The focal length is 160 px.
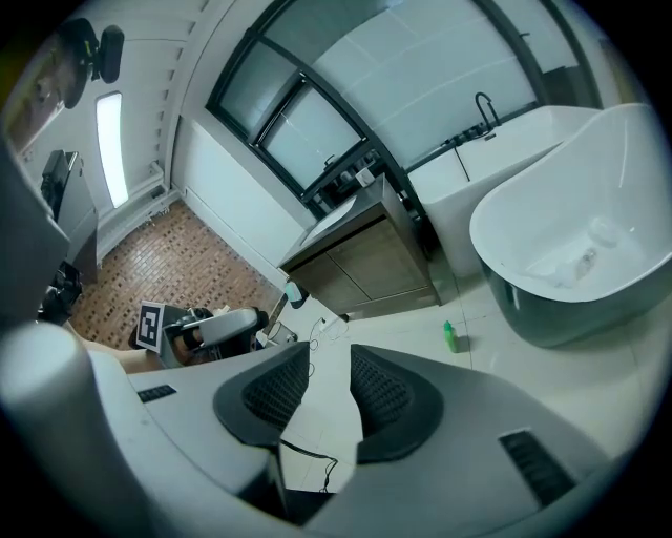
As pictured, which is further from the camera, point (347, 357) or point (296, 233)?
point (296, 233)

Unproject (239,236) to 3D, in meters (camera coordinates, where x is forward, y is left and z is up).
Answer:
(1.961, 1.263, 0.407)

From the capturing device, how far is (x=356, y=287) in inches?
37.06

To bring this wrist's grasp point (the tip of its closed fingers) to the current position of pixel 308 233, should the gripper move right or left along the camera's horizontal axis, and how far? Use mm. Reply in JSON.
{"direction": "left", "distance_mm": 167}

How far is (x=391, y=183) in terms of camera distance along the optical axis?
134.0 centimetres

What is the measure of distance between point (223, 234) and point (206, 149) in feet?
3.98

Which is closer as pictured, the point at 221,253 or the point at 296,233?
the point at 296,233

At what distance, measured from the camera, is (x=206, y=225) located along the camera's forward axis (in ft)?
6.58

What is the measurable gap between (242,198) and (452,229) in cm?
183.2

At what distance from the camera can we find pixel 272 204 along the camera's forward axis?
1426 mm

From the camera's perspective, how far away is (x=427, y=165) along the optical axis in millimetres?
997

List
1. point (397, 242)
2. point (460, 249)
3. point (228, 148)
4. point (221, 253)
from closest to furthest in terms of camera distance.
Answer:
point (397, 242)
point (460, 249)
point (228, 148)
point (221, 253)

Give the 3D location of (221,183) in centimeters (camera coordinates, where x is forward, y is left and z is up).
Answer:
(140.7, 122.2, 91.3)

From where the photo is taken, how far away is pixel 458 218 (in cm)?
61.8

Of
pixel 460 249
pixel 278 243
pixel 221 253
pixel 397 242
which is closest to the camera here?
pixel 397 242

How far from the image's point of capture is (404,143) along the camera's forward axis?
105.4cm

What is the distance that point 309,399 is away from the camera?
959mm

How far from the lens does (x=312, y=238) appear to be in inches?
35.08

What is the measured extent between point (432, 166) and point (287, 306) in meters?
2.49

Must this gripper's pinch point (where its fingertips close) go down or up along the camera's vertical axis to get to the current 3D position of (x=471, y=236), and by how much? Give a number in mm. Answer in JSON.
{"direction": "up", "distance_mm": 151}

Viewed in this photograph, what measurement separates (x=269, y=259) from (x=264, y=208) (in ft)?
2.58

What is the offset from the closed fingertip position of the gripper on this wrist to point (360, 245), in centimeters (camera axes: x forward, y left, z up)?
(61.5, -13.4, 15.3)

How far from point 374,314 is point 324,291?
1.423 feet

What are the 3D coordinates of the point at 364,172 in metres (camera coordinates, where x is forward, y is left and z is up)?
(0.810, -0.179, 0.529)

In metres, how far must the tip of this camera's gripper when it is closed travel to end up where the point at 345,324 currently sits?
1.28

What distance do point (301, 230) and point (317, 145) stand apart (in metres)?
0.82

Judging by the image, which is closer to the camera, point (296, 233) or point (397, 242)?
point (397, 242)
